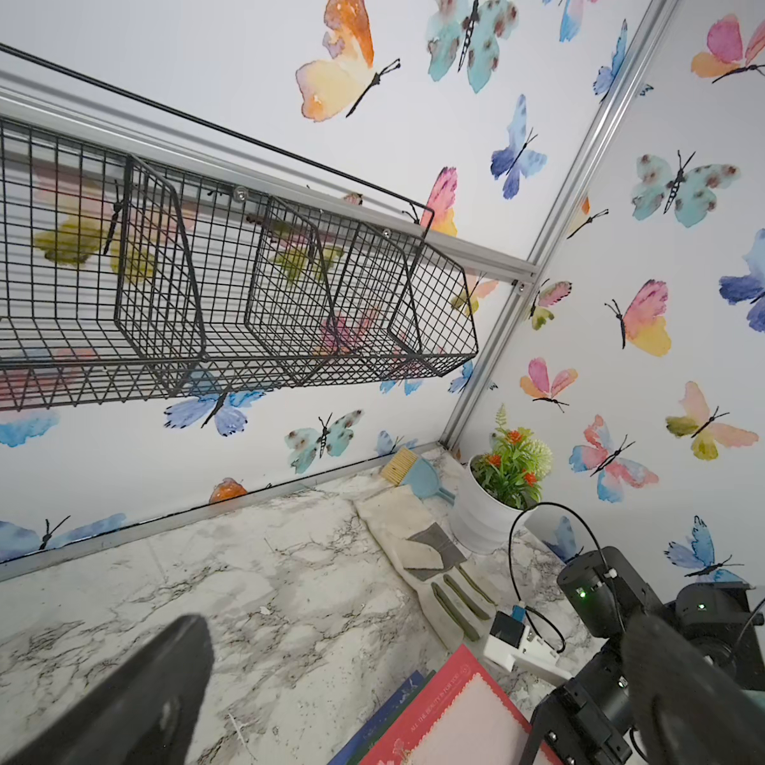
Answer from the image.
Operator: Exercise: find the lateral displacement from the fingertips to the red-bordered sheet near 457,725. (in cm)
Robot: Right: 4.1 cm.
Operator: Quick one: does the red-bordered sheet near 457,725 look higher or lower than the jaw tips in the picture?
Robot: Lower.
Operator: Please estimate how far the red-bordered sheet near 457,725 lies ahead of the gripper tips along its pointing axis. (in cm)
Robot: 16.0 cm.
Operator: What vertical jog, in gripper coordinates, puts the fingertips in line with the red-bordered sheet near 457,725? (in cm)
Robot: Down: 35.0 cm.
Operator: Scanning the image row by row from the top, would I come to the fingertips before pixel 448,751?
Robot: Yes.
